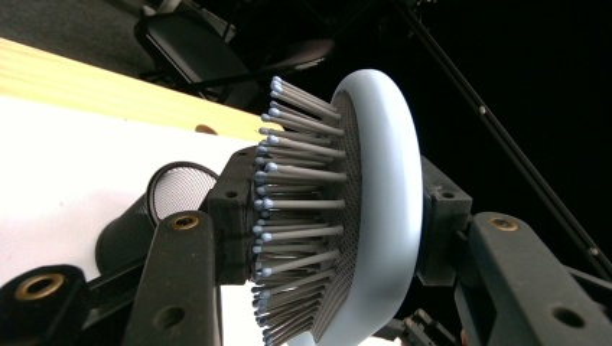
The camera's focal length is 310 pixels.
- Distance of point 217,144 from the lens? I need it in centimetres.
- 47.7 cm
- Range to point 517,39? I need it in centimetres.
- 104.8 cm
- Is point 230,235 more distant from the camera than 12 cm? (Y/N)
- N
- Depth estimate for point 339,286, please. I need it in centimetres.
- 8.6 cm
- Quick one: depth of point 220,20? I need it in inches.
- 83.3 in
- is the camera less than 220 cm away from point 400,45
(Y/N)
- Y
